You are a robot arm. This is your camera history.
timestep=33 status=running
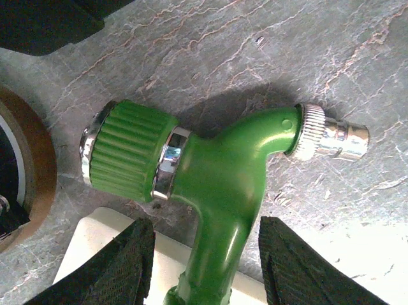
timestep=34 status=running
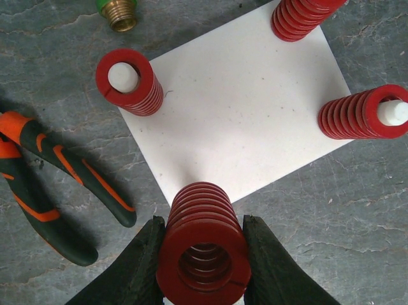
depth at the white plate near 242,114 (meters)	0.186
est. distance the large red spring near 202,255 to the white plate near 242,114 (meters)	0.118
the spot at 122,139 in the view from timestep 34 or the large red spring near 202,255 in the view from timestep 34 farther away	spot at 122,139 in the view from timestep 34
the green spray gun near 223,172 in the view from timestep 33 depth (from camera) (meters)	0.094
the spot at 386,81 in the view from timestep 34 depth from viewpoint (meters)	0.206
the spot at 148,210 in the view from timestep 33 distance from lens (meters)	0.125
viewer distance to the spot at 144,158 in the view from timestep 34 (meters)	0.197
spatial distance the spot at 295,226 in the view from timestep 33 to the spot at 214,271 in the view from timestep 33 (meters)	0.052
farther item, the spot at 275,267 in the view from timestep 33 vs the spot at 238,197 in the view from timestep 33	spot at 238,197 in the view from timestep 33
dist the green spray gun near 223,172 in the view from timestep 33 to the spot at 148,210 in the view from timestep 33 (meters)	0.052
